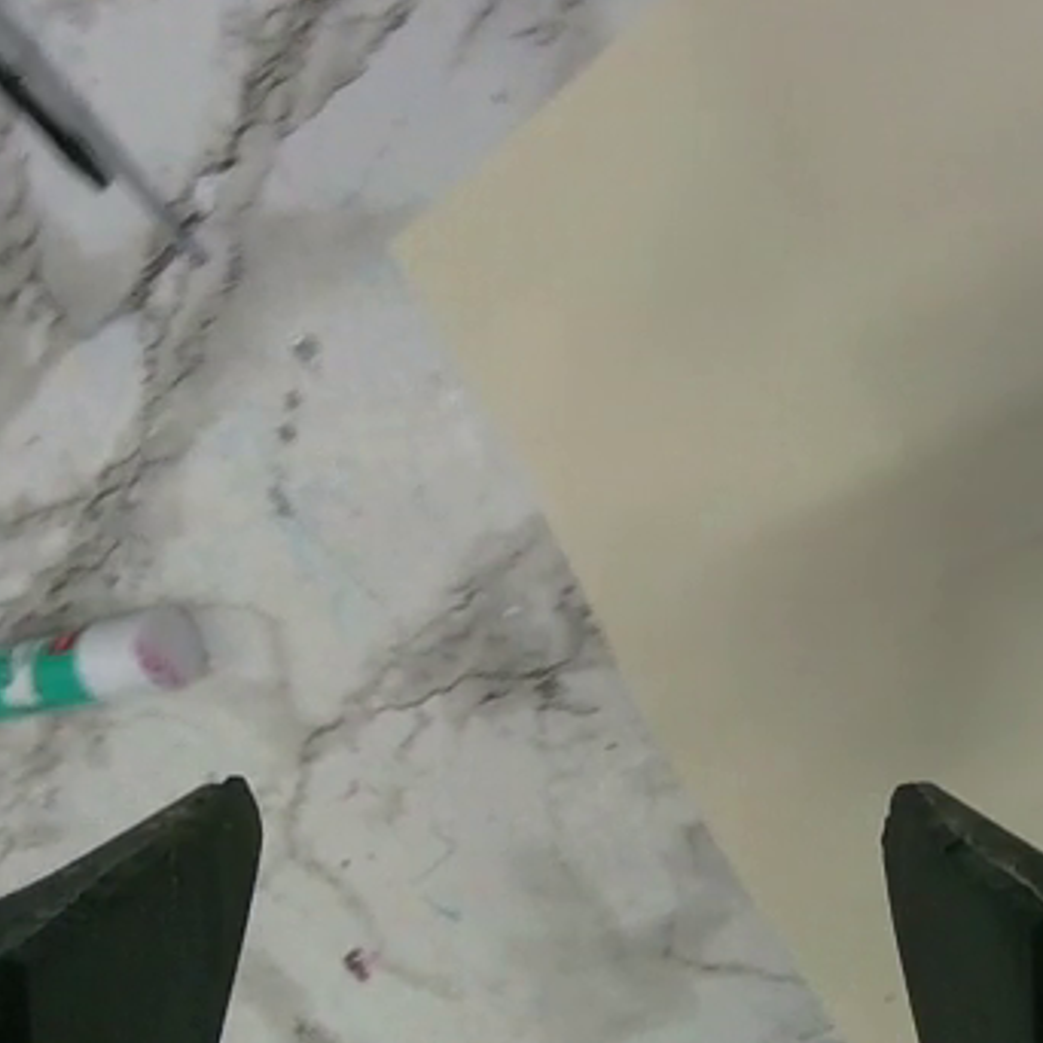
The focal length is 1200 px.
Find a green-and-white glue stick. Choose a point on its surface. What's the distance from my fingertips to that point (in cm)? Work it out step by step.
Where the fingertips would meet: pixel (566, 815), depth ≈ 14.9 cm
Green-and-white glue stick: pixel (147, 651), depth ≈ 27.6 cm
Ahead = object depth − fingertip depth = 27.6 − 14.9 = 12.7 cm
Right of the fingertips ≈ -10.2 cm
Down from the fingertips ≈ -2.1 cm
Total distance = √(ahead² + right² + down²) = √(12.7² + (-10.2)² + (-2.1)²) = 16.4 cm
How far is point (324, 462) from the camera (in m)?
0.257
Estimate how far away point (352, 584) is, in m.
0.267
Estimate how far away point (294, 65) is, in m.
0.228
